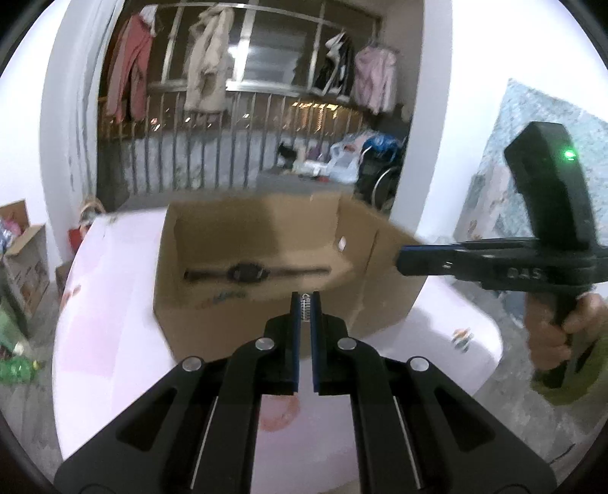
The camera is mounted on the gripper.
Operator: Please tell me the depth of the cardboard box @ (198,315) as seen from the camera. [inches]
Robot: 5.6 inches
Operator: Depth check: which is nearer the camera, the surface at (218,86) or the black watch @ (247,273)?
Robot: The black watch @ (247,273)
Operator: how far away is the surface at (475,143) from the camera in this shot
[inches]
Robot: 47.7 inches
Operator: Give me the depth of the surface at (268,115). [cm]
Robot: 207.4 centimeters
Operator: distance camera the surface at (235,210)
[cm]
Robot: 34.5 centimeters
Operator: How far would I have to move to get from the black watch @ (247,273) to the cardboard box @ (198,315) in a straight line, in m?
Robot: 0.199 meters
